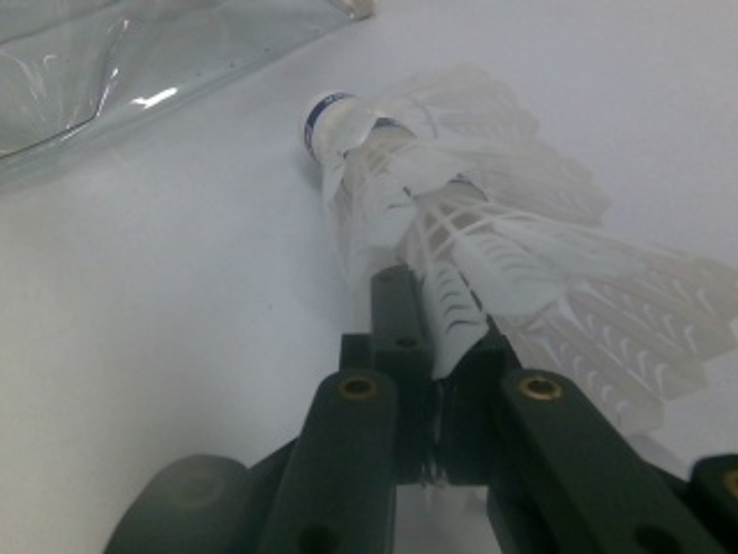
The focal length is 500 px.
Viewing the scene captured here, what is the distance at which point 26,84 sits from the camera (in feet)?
0.749

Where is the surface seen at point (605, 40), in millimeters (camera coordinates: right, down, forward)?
(103, -103, 215)

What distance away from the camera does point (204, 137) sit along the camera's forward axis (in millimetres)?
198

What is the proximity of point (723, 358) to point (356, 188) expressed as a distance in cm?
10.1

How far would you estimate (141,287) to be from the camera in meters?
0.156

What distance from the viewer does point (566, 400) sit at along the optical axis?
67mm

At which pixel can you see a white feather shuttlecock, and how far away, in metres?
(462, 197), 0.115 metres

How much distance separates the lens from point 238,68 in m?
0.225

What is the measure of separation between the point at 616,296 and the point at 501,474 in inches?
2.45

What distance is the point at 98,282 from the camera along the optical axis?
0.159 m

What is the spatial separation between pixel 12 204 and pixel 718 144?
0.834 feet

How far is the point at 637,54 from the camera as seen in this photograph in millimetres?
208

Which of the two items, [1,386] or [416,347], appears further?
[1,386]

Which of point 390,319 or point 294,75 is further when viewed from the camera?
point 294,75

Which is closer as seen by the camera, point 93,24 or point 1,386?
point 1,386

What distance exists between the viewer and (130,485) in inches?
4.76

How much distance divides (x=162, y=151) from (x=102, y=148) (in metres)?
0.026

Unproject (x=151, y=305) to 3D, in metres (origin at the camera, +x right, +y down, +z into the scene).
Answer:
(-0.066, 0.009, 0.152)
